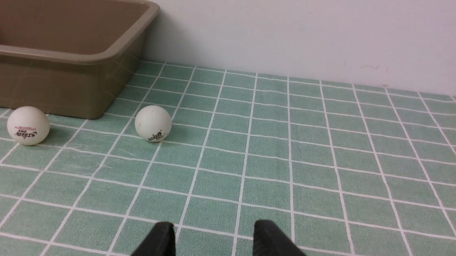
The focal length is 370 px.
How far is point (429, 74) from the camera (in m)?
0.547
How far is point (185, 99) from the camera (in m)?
0.499
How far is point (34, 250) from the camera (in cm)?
28.7
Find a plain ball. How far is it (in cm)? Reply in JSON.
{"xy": [27, 121], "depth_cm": 37.3}
